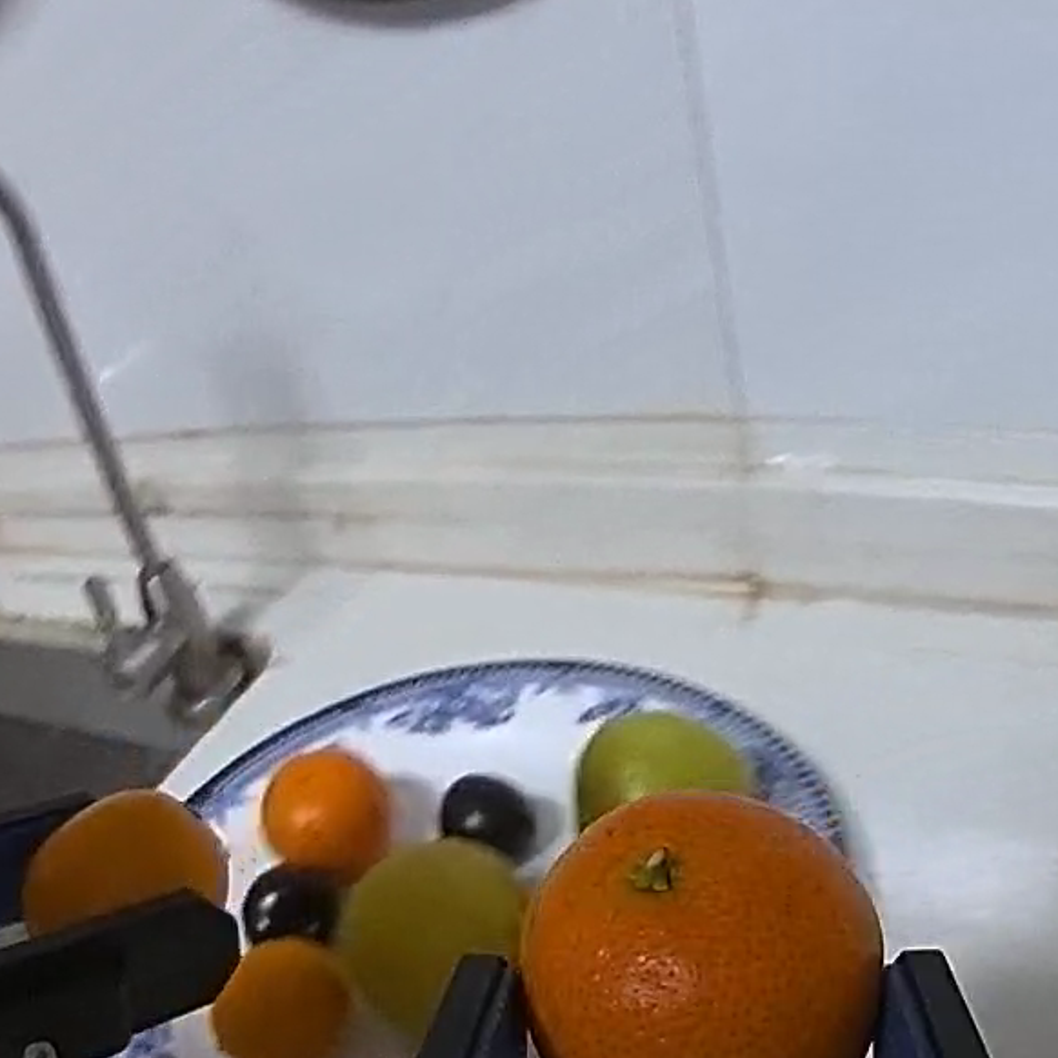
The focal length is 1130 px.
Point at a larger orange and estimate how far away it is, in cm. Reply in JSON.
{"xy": [706, 942], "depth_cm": 10.9}
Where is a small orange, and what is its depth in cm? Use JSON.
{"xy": [131, 844], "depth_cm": 15.8}
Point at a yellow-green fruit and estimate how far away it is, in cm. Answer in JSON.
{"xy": [433, 902], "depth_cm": 25.1}
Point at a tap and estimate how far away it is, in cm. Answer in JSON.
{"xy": [182, 655], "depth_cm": 41.9}
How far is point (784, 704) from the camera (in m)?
0.359
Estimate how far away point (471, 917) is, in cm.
25.0
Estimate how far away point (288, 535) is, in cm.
48.0
